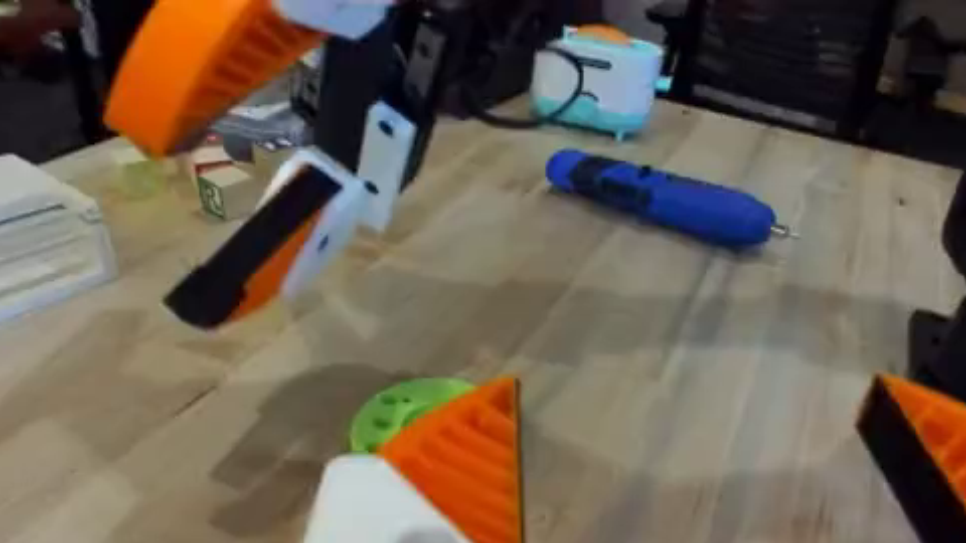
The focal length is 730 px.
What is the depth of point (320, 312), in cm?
48.6
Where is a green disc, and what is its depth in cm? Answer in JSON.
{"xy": [405, 401], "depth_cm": 39.8}
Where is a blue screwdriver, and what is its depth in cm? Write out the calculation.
Pixel: (705, 210)
Edge pixels: (664, 224), (679, 176)
Apparent size = √((679 − 664)² + (224 − 176)²) = 50 px
Actual size ≈ 4.2 cm
Distance from the camera = focal length × actual size / apparent size = 730 × 4.2 / 50 = 61.3 cm
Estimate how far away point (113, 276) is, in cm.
48.8
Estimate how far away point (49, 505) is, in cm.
34.0
